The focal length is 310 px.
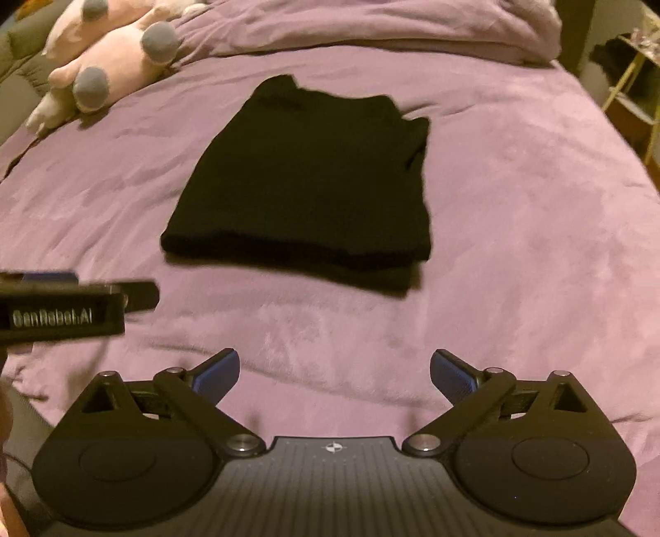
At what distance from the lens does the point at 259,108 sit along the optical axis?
1.038 feet

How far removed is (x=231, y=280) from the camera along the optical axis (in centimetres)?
22.9

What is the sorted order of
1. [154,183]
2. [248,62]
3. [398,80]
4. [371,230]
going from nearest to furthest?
[371,230], [154,183], [398,80], [248,62]

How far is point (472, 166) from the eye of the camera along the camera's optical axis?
11.42 inches

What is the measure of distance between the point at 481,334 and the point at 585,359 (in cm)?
9.2

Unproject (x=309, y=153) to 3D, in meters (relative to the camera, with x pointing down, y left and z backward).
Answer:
(-0.114, 0.022, -0.261)

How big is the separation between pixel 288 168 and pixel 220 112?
248 millimetres

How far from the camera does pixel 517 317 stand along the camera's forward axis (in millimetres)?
194

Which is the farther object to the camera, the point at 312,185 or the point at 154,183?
the point at 154,183

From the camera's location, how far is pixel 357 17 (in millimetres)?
481

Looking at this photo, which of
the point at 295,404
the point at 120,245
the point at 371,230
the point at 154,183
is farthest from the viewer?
the point at 154,183

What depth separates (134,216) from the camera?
285 millimetres

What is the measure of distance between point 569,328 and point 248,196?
276 millimetres

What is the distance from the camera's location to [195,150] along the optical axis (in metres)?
0.34

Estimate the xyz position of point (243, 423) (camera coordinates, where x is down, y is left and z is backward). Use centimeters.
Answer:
(9.3, 5.9, -17.8)

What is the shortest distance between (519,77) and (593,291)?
47.6 cm

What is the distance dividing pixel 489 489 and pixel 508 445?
0.56 inches

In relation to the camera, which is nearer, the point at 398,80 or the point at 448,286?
the point at 448,286

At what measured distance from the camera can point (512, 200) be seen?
260 millimetres

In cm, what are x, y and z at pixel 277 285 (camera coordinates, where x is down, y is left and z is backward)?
(0.4, 4.2, -22.5)

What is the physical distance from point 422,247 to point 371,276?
0.04 m

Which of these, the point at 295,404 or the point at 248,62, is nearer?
the point at 295,404

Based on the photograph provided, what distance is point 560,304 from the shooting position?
0.19 meters
